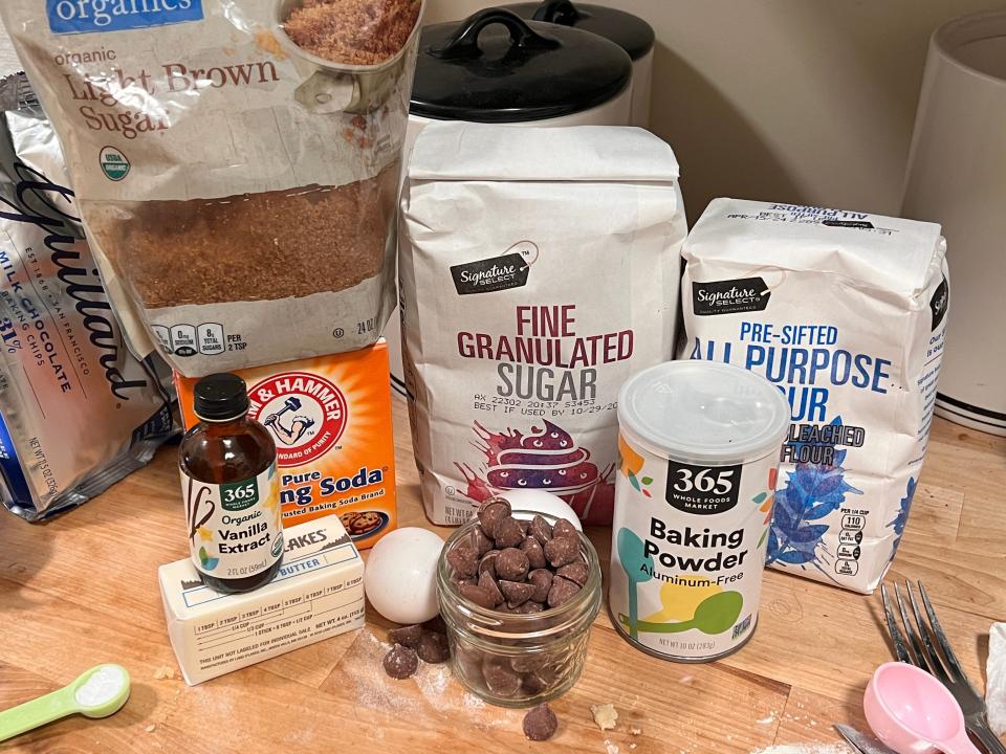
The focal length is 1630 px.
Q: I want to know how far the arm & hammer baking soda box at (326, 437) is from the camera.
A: Around 0.779 metres
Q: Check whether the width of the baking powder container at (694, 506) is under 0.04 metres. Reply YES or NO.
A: NO
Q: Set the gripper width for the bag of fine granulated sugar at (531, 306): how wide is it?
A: Around 0.128 metres
